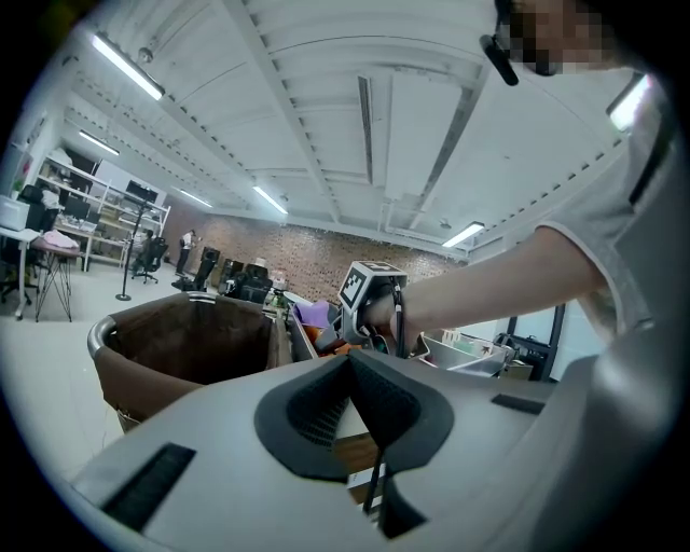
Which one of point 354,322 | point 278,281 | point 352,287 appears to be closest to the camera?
point 354,322

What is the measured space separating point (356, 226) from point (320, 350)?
395.5cm

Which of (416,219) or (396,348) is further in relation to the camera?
(416,219)

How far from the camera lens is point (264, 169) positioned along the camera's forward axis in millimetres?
2634

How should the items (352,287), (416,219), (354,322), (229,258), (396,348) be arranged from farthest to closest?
(229,258)
(416,219)
(352,287)
(354,322)
(396,348)

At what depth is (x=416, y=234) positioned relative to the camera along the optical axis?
11.702 ft

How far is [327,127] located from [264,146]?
3.779 ft

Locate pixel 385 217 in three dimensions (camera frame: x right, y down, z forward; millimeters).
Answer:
(760, -1113, 3148)

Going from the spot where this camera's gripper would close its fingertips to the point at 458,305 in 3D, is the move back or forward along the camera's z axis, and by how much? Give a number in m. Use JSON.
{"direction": "forward", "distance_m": 0.027}

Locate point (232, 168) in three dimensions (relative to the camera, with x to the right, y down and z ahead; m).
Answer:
(-2.190, -1.969, 2.397)

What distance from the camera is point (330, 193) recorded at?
10.088ft

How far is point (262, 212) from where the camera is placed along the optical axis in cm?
421.2

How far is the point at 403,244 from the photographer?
3.811m

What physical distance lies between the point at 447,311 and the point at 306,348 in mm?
212

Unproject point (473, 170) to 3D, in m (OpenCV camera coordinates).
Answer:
(1.613, -1.301, 1.572)

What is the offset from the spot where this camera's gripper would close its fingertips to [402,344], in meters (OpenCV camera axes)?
(0.058, 0.034, 0.072)

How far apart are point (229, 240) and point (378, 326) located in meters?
5.564

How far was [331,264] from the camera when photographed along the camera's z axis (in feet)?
13.152

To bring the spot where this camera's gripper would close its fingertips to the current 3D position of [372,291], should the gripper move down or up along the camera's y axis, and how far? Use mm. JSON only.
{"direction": "up", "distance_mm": 25}

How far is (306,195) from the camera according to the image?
3374 millimetres

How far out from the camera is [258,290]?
2.103 meters

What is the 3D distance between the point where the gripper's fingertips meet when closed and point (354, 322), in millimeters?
105

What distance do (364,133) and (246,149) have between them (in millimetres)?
2130

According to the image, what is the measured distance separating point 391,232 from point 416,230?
0.601m

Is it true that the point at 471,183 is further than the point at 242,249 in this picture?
No

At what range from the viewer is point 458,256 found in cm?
358.6

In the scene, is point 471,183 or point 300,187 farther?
point 300,187
